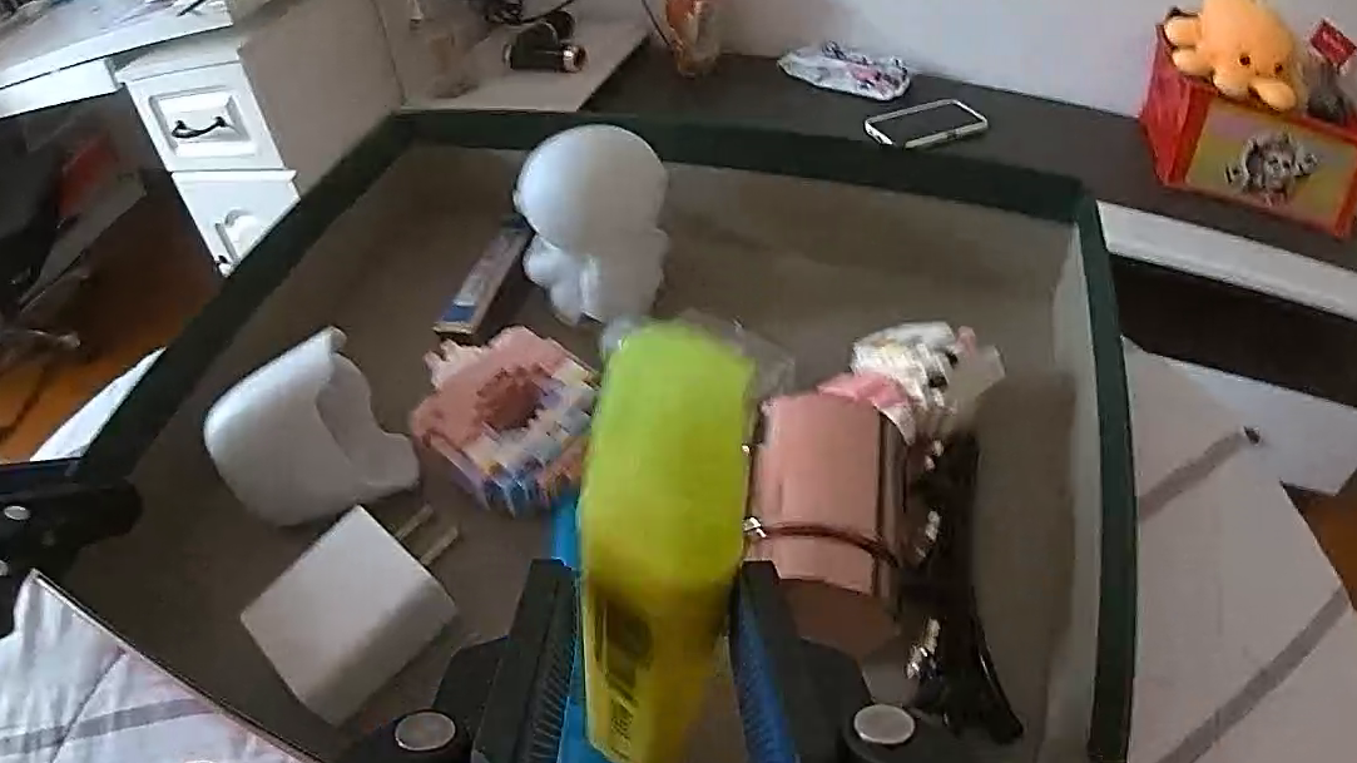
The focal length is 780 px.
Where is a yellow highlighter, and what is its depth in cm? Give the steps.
Pixel: (637, 565)
Endpoints: (580, 548), (741, 559)
Span in pixels = √((741 - 580)² + (559 - 548)²) = 161 px
Physical span ≈ 2.3 cm
Distance from the camera = focal length × physical span / span in pixels = 780 × 2.3 / 161 = 11.1 cm
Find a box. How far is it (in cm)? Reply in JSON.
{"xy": [1249, 164], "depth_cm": 74.2}
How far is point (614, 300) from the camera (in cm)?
25.6
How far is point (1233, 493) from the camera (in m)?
0.195
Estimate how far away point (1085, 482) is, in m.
0.178
